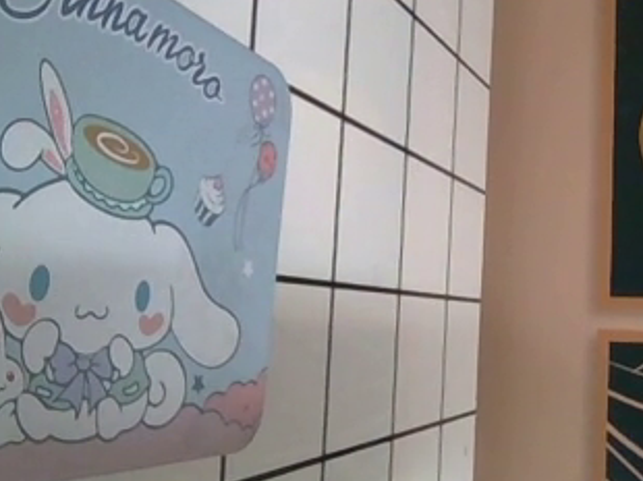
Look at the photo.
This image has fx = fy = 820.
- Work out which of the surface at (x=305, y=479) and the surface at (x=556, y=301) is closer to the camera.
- the surface at (x=305, y=479)
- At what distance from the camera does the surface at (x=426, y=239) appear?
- approx. 61.6cm
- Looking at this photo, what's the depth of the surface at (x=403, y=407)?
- approx. 58.2cm
